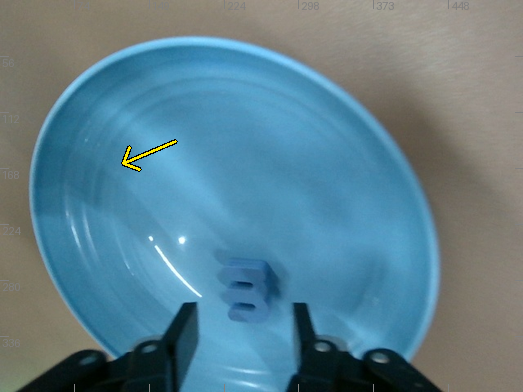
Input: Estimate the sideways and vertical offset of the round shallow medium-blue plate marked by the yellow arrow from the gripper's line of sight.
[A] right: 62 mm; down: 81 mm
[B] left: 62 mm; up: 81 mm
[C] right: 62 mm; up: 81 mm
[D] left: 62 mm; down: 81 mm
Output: B
